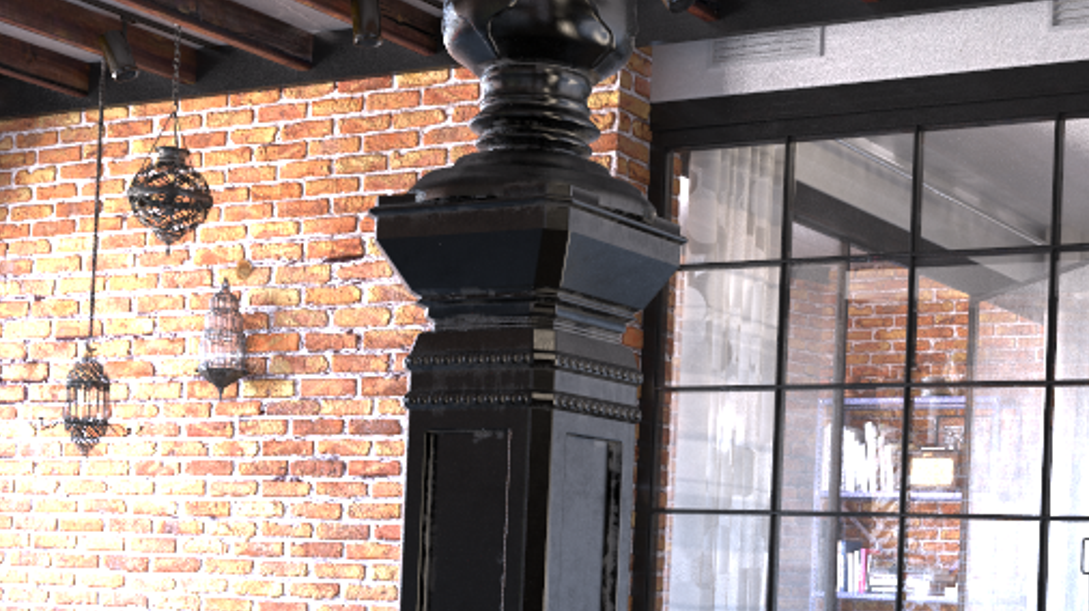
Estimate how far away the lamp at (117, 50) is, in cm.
611.0
